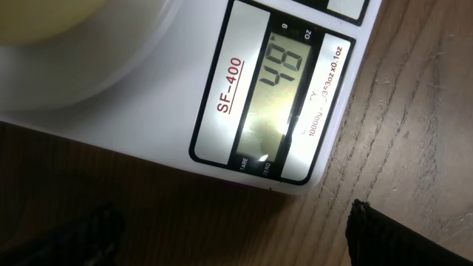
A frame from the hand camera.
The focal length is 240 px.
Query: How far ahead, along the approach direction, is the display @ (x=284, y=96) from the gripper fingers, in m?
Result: around 0.028 m
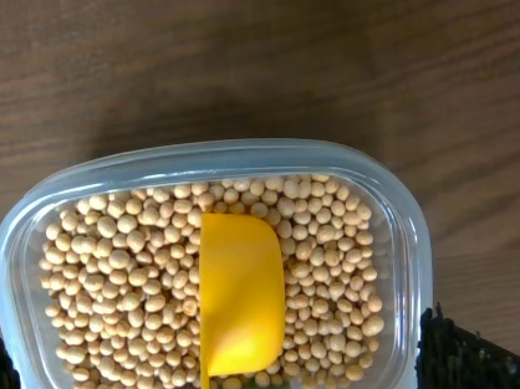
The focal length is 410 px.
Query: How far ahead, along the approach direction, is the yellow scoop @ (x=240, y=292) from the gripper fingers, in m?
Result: around 0.052 m
